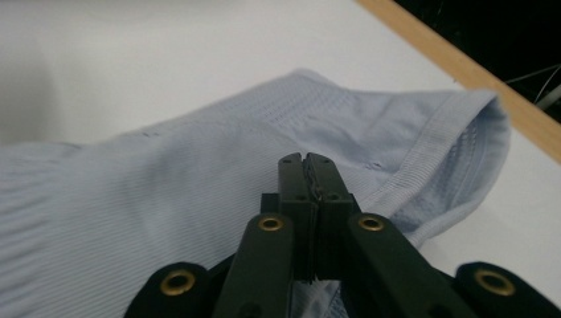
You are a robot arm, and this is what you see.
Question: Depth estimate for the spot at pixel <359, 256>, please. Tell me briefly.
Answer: Looks like 2.5 inches.

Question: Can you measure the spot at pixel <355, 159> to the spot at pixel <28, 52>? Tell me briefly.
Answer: It's about 10.1 inches.

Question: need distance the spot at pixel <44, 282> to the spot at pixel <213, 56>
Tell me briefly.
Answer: ~8.3 inches

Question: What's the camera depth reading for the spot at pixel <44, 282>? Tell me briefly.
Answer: That's 3.5 inches.

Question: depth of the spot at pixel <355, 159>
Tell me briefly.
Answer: It's roughly 6.9 inches from the lens.

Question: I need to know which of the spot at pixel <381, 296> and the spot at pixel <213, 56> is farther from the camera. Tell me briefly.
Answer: The spot at pixel <213, 56> sits farther back.

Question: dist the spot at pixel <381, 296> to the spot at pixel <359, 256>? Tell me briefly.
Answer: Looks like 0.4 inches.

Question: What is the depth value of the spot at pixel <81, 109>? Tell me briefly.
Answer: Around 7.6 inches.

